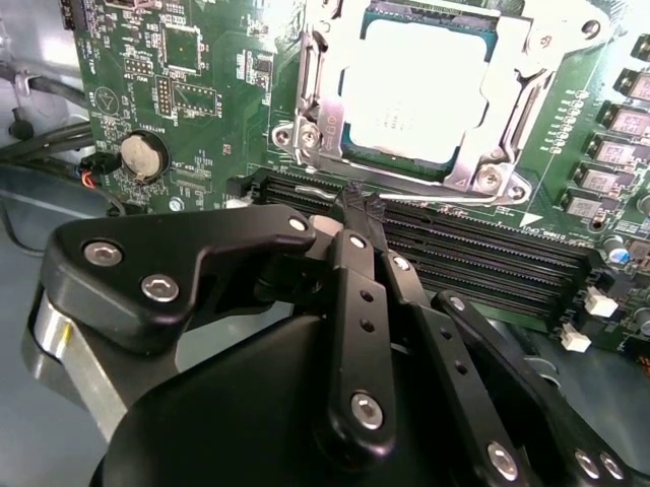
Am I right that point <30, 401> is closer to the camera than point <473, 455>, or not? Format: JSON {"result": false}
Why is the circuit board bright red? It isn't red; it's green.
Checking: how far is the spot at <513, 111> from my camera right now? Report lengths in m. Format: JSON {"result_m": 0.133}
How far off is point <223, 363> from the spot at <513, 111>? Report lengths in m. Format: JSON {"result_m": 0.122}
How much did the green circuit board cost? I can't tell the circuit board's price from the photo.
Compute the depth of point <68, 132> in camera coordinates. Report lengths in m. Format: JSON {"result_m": 0.205}
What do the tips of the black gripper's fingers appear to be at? The black memory slots.
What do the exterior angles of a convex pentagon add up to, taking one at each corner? They add up to 360 degrees, as they do for any convex polygon.
